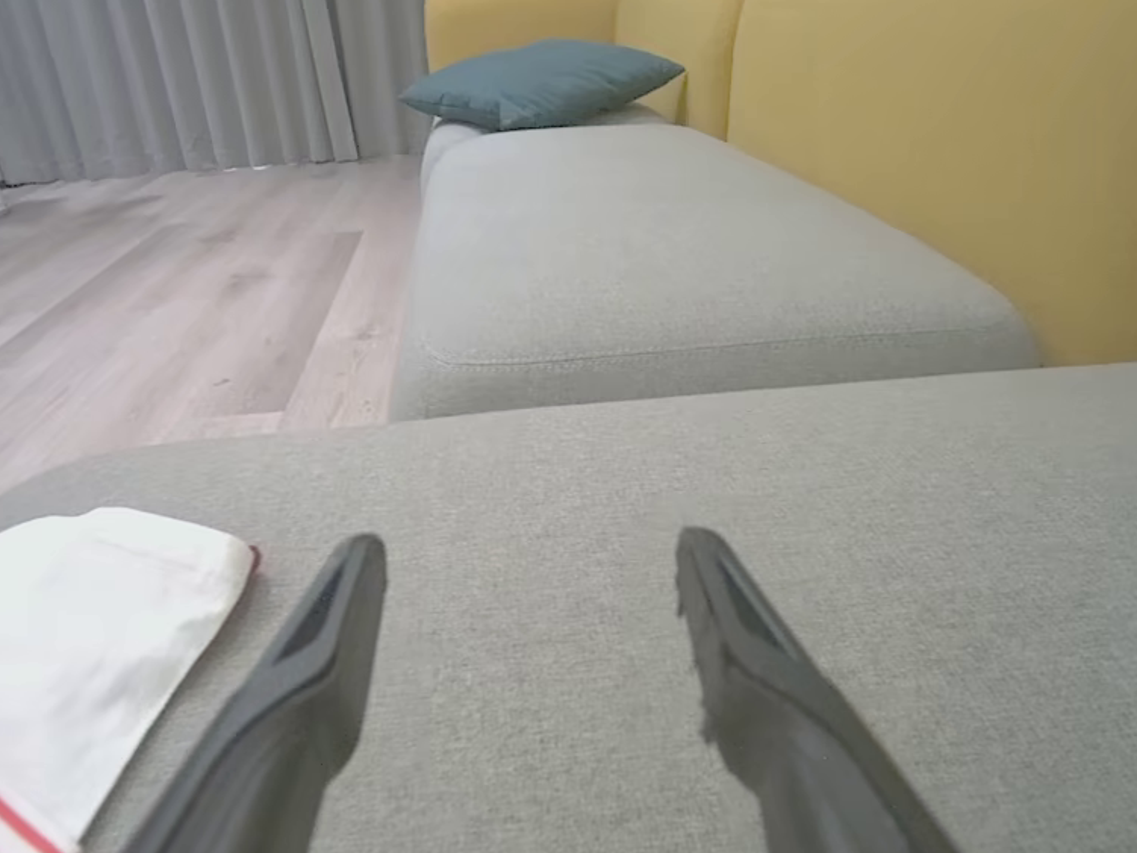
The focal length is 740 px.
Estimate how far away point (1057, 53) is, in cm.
62.8
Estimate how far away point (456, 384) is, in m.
0.606
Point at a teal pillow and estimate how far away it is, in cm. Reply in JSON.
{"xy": [544, 84], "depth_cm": 154.6}
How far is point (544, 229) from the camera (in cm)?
80.1
